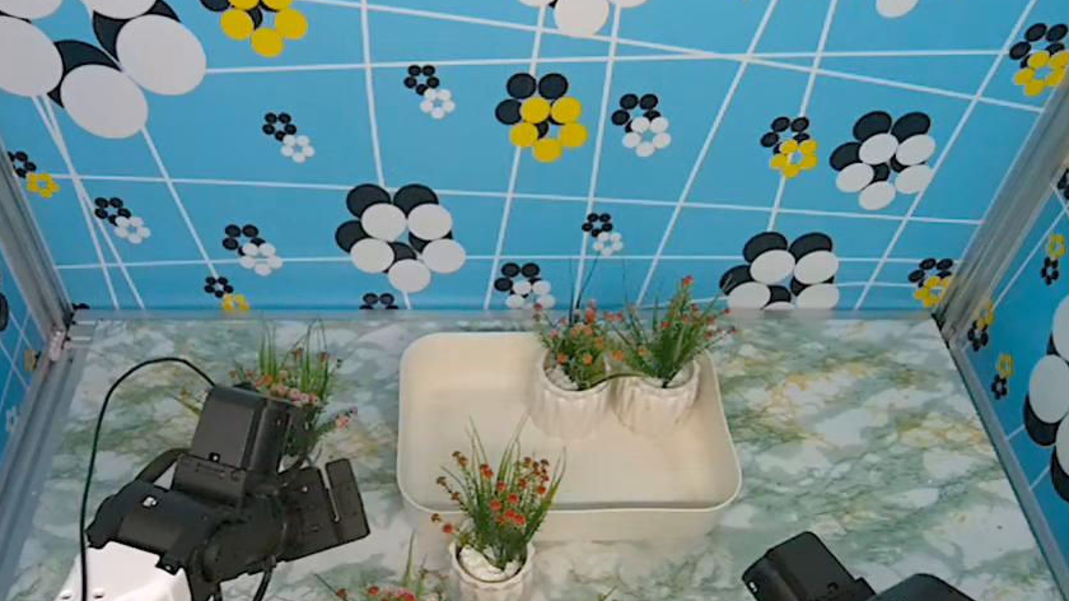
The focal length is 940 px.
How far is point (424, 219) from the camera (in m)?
1.162
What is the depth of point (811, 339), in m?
1.207
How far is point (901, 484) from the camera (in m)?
1.067
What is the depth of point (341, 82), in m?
1.007
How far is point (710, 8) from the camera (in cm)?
95.3
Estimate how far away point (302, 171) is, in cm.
109.9
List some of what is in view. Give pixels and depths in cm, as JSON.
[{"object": "orange flower pot", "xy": [689, 322], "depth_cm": 103.1}]
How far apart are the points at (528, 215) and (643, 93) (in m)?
0.204
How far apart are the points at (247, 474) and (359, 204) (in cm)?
60.2
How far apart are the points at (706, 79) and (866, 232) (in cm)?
31.6
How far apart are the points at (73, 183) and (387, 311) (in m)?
0.418
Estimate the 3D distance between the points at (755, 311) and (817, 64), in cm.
35.6
